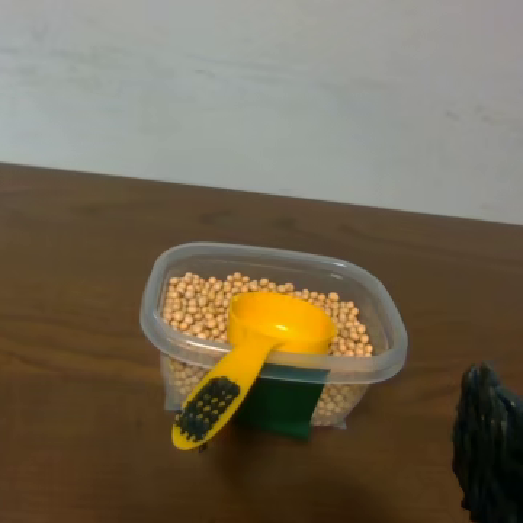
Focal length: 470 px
the yellow scoop at column 278, row 321 side-to-side offset - Right by 4.4cm
camera range to the yellow scoop at column 278, row 321 - 31.6cm
